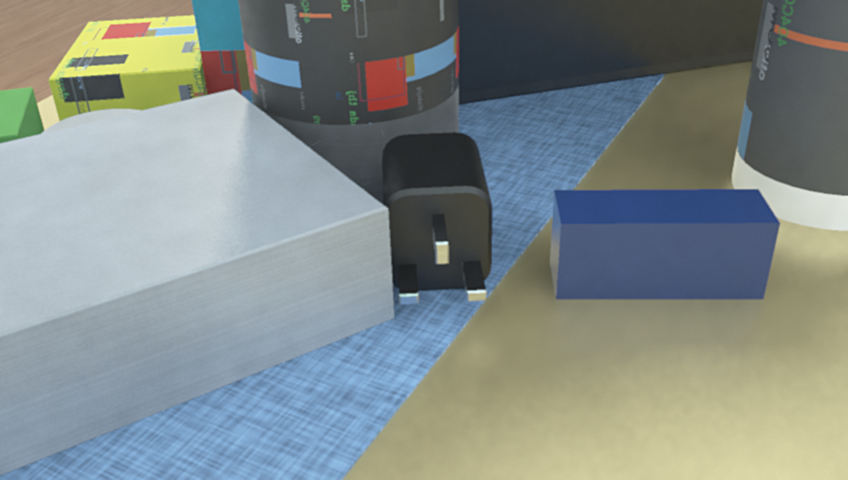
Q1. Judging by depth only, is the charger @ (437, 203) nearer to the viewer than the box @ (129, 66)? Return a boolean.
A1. True

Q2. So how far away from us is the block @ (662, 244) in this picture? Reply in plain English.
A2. The block @ (662, 244) sits about 0.279 m away.

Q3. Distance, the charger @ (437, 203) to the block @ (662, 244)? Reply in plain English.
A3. About 0.076 m, straight-line.

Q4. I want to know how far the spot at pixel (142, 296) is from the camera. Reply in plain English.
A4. Its depth is about 0.227 m.

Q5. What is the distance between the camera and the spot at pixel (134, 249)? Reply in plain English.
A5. 0.243 m, roughly.

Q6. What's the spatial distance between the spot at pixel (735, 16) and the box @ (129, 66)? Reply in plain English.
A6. approx 0.317 m

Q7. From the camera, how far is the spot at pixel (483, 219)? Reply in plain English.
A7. 0.282 m.

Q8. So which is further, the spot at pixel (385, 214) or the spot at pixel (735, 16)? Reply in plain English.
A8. The spot at pixel (735, 16).

